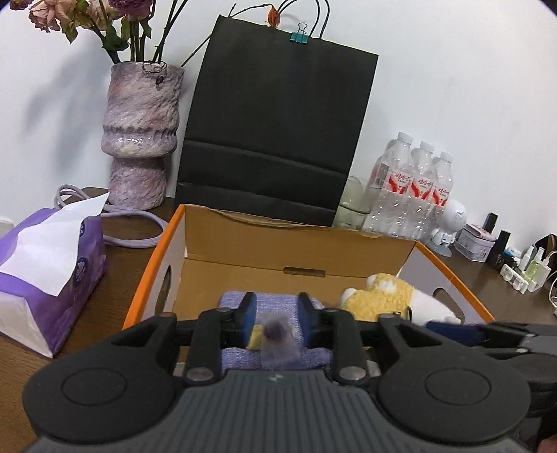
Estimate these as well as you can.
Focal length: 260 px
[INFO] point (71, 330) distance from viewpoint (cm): 16.3
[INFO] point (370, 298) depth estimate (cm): 22.6
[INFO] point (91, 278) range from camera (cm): 19.8
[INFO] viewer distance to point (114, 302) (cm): 21.2
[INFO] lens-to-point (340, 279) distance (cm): 34.2
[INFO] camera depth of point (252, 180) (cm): 37.8
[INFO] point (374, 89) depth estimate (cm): 42.9
